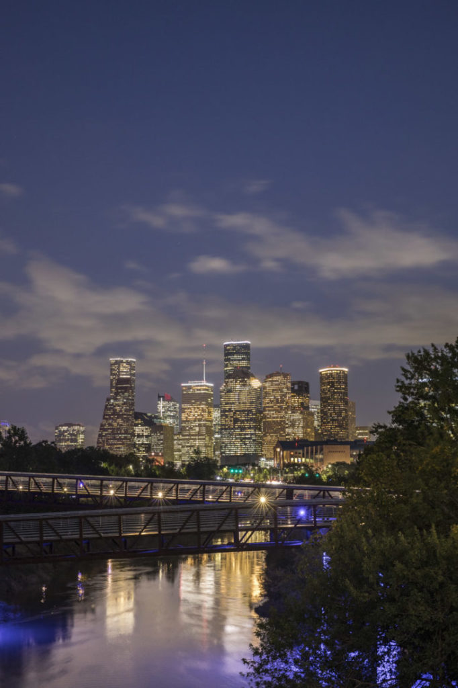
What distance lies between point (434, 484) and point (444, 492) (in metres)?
1.48

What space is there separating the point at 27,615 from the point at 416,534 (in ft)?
186

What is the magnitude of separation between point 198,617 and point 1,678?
24894 millimetres

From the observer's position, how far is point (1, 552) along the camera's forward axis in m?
56.1

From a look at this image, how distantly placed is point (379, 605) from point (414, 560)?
210 centimetres

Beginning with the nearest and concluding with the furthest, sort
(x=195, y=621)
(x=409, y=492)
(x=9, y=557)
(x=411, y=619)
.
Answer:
(x=411, y=619) → (x=409, y=492) → (x=9, y=557) → (x=195, y=621)

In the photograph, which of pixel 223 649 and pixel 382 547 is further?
pixel 223 649

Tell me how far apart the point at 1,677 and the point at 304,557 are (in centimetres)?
3619

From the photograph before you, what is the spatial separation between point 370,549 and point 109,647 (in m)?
42.7

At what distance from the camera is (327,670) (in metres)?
26.0

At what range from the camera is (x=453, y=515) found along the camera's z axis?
36.4 meters

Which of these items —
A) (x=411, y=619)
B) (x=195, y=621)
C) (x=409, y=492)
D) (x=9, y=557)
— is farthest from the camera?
(x=195, y=621)

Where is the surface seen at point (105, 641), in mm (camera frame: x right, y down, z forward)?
(-11427, 27555, 63312)

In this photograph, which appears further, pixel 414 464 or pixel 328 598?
pixel 414 464

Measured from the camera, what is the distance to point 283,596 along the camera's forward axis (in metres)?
78.5

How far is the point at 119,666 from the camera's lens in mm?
56812

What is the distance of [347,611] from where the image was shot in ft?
86.3

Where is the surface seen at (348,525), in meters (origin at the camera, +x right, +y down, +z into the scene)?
(5.42, 8.26, 31.03)

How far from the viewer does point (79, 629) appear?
67125 millimetres

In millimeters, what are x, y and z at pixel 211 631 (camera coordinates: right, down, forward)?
(-1764, 28460, 67688)

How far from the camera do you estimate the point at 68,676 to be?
54344 millimetres

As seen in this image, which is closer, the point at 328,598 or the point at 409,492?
the point at 328,598

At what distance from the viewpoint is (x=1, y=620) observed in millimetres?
70438
